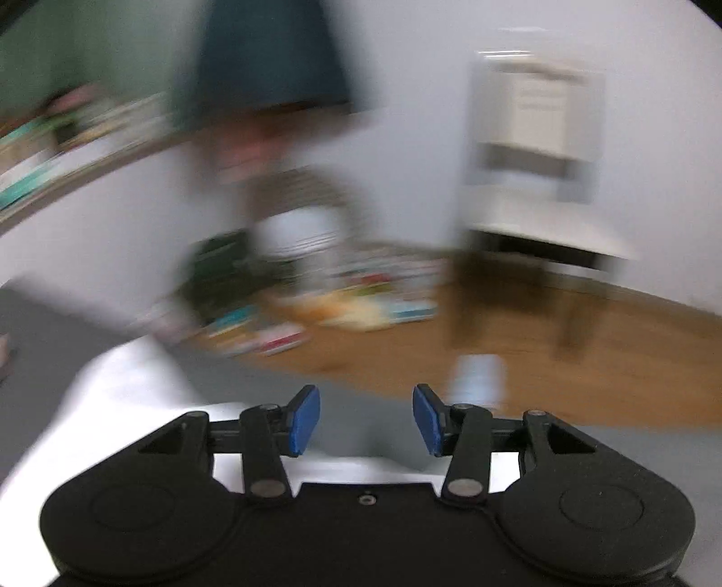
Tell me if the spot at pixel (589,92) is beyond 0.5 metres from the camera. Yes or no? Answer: yes
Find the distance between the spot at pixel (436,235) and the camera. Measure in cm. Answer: Looking through the camera, the spot at pixel (436,235) is about 130 centimetres away.
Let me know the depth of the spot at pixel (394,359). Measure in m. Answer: From where the picture was taken, the spot at pixel (394,359) is about 0.96 metres away.
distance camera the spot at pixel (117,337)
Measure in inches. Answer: The distance between the lens and the spot at pixel (117,337) is 13 inches.
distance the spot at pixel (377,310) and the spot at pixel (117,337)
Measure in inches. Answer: distance from the spot at pixel (377,310) to the spot at pixel (117,337) is roughly 32 inches
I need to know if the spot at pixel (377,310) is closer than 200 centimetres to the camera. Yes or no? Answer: yes
